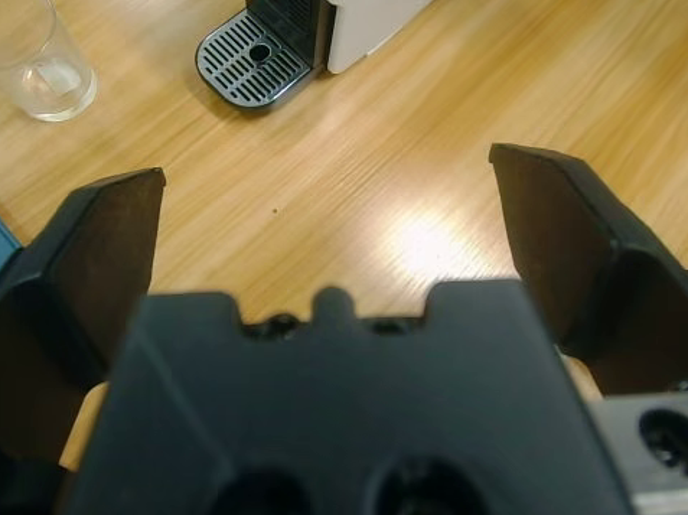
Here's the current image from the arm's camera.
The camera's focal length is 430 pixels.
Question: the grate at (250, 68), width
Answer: 3.3 inches

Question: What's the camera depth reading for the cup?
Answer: 13.0 inches

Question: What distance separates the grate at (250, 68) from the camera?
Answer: 14.4 inches

